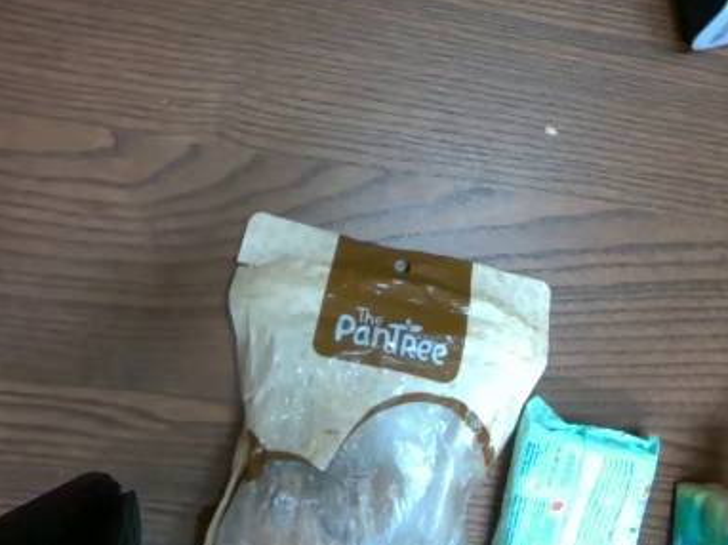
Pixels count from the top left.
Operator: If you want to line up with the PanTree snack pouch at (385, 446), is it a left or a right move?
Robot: Left.
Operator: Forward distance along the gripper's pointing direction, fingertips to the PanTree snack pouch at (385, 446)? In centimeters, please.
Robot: 15.2 centimeters.
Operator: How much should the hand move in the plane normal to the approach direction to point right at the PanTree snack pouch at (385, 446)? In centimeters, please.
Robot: Left: 1.8 centimeters; down: 11.6 centimeters.
